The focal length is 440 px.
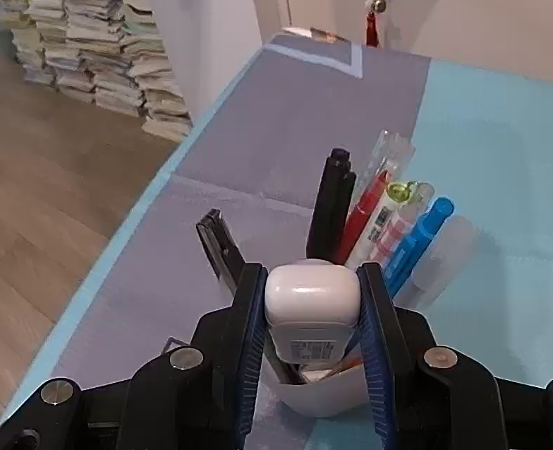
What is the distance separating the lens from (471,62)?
0.560 m

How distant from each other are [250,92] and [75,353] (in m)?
0.263

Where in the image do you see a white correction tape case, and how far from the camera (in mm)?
[312,299], 109 mm

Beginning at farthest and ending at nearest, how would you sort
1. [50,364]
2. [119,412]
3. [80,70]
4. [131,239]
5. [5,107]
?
1. [5,107]
2. [80,70]
3. [131,239]
4. [50,364]
5. [119,412]

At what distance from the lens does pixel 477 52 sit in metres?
0.539

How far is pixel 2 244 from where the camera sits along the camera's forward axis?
3.365 ft

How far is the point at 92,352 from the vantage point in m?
0.262

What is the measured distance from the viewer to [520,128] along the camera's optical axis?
1.007 ft

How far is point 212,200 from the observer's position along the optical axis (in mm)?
317

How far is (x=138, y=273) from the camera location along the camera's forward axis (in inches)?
11.47

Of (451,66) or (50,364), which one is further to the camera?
(451,66)

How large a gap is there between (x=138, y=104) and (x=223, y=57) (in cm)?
52.7

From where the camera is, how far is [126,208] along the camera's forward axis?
1.027m

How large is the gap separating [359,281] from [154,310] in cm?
19.5

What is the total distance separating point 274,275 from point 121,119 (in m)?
1.238

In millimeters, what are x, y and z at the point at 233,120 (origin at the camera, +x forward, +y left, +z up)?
(361, 37, 88)

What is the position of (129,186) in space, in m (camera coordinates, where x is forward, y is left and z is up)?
(1.063, 0.376, 0.089)

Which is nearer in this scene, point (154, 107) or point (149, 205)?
point (149, 205)
